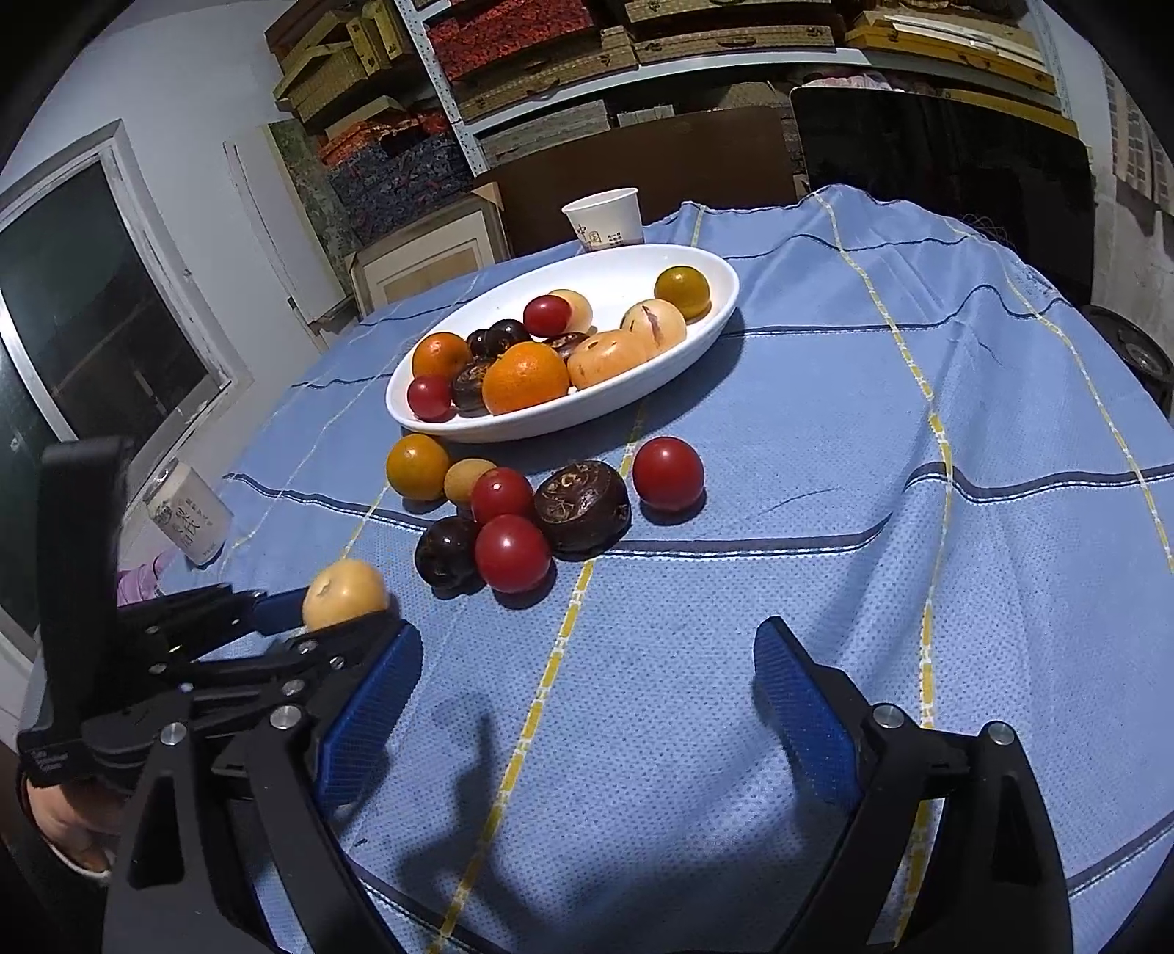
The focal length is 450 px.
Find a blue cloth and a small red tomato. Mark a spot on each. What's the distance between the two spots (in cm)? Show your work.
Blue cloth: pixel (662, 823), depth ≈ 10.7 cm
Small red tomato: pixel (511, 551), depth ≈ 16.7 cm
Offset in the image plane ≈ 9.1 cm
Depth offset = 16.7 - 10.7 = 6.0 cm
Total distance = √(offset in the image plane² + depth offset²) = √(9.1² + 6.0²) = 10.9 cm
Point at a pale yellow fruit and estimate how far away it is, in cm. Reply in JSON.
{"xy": [348, 591], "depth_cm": 16.8}
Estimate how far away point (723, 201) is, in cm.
97.1
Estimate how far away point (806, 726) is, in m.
0.080
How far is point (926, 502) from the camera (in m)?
0.123
